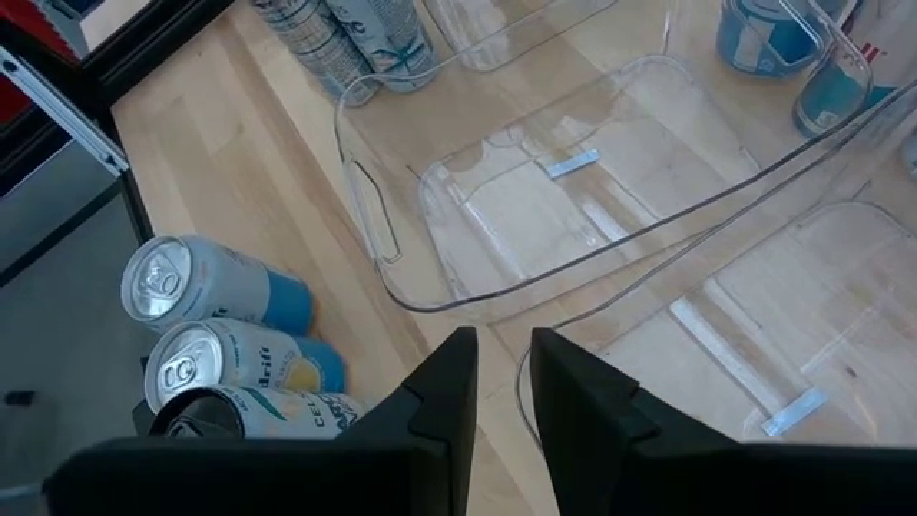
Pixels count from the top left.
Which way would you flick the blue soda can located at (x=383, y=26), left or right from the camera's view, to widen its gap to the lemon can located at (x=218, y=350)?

Right.

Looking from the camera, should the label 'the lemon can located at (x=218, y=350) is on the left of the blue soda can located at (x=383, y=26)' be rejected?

No.

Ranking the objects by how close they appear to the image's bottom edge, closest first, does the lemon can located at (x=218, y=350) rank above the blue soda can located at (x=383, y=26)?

Yes.

